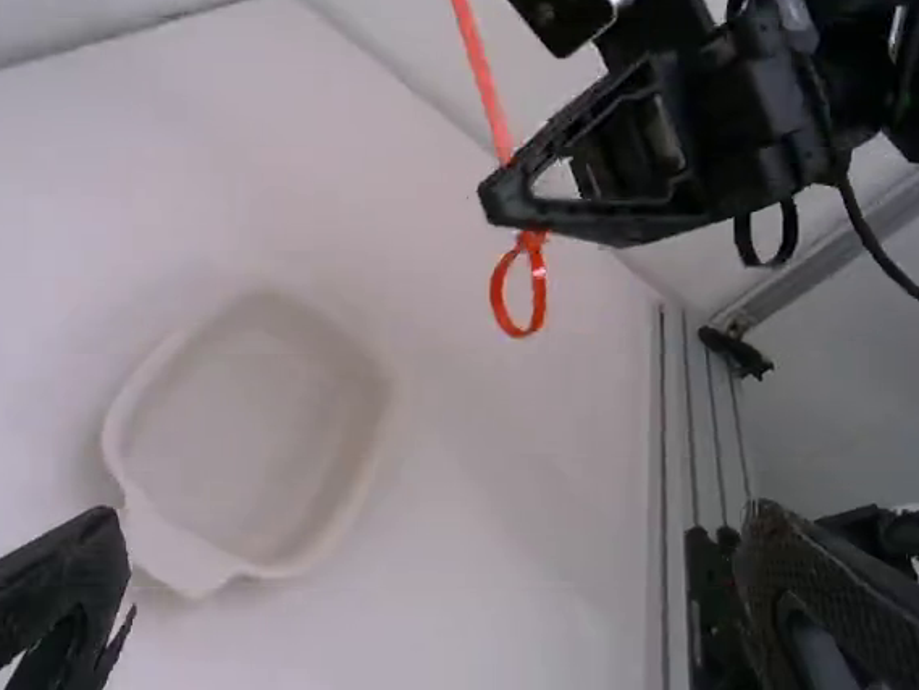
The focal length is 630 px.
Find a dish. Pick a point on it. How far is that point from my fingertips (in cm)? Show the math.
Where the fingertips would meet: pixel (433, 537), depth: about 9.5 cm
Dish: pixel (118, 432), depth: about 32.0 cm
Forward = object depth - fingertip depth = 32.0 - 9.5 = 22.5 cm
Right of the fingertips: about -16.0 cm
Down from the fingertips: about 2.9 cm
Straight-line distance = sqrt(forward^2 + right^2 + down^2) = sqrt(22.5^2 + (-16.0)^2 + 2.9^2) = 27.8 cm
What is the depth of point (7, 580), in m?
0.069
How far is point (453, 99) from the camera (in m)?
0.891
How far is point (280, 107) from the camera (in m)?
0.670
